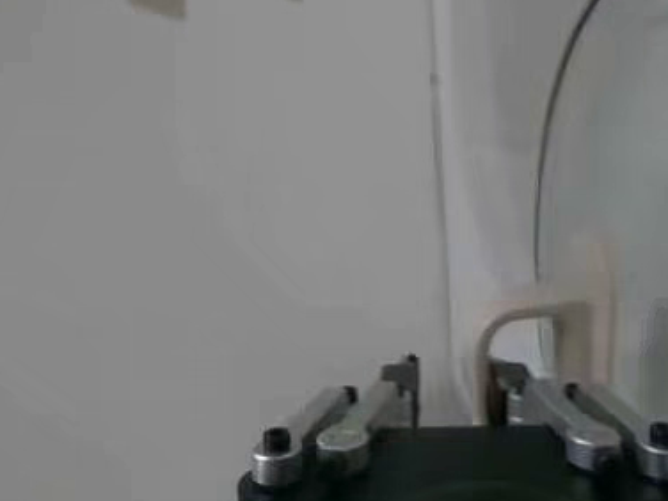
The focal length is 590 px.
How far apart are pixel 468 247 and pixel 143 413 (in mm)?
388

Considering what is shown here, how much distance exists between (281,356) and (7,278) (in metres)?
0.27

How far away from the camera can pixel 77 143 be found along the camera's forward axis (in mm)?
584

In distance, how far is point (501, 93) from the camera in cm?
37.7

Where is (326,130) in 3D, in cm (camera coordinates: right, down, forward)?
(-0.6, -12.0, 58.8)

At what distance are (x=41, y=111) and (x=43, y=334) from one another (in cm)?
21.9

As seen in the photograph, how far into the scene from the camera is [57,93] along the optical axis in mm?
572

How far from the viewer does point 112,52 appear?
0.56 meters

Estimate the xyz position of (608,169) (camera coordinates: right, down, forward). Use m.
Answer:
(0.118, -0.035, 0.237)

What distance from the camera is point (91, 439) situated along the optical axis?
65.9cm

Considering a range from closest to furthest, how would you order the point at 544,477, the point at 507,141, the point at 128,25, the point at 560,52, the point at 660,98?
the point at 544,477, the point at 660,98, the point at 560,52, the point at 507,141, the point at 128,25

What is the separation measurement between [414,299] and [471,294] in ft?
0.39

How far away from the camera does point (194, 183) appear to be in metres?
0.60

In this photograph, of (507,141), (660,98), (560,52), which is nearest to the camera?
(660,98)

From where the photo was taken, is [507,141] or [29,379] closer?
[507,141]

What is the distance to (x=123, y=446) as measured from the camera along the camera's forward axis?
26.12 inches

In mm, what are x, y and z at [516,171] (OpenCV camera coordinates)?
(118, -51, 364)

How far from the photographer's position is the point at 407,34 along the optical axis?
1.861 ft

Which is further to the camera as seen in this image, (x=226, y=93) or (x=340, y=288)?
(x=340, y=288)

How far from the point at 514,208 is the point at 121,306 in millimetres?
421

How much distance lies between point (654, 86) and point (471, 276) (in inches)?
13.01

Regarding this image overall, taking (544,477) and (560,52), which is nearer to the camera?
(544,477)

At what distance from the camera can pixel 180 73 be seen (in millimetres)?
570
